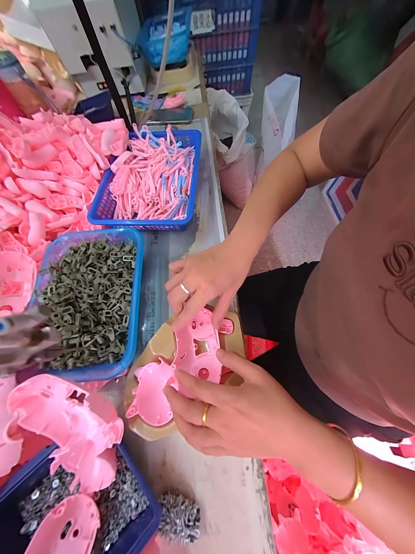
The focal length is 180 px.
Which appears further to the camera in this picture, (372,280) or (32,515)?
(32,515)

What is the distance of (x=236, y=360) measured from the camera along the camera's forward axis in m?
0.227

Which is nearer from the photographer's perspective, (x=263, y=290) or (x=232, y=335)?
(x=232, y=335)

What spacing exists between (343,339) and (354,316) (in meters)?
0.042

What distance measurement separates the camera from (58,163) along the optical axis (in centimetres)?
37.8

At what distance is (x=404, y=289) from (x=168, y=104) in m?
0.772

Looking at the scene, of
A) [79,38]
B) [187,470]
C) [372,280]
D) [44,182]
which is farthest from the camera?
[79,38]

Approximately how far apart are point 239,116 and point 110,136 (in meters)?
0.812

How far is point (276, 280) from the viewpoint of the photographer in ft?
1.662

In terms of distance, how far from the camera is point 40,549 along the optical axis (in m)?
0.183

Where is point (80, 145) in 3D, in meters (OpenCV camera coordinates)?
(-0.268, -0.275, 0.373)

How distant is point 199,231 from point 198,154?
0.189 metres

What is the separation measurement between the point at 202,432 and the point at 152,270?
11.03 inches

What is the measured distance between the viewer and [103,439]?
0.204 m

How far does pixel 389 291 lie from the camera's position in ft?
0.552

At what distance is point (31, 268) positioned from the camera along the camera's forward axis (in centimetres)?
31.1

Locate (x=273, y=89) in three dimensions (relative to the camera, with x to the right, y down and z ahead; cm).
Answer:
(27.6, -79.1, 74.7)

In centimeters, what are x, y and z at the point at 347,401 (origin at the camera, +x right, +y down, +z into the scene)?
(22.5, 20.1, 28.6)

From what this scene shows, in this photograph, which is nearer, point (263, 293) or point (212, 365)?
point (212, 365)

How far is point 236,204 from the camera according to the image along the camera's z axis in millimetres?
1231

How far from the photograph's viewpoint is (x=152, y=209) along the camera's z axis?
402 millimetres

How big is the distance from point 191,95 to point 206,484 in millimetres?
957

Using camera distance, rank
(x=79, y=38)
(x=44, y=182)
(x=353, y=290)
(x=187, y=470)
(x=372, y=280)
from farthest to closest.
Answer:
(x=79, y=38), (x=44, y=182), (x=187, y=470), (x=353, y=290), (x=372, y=280)
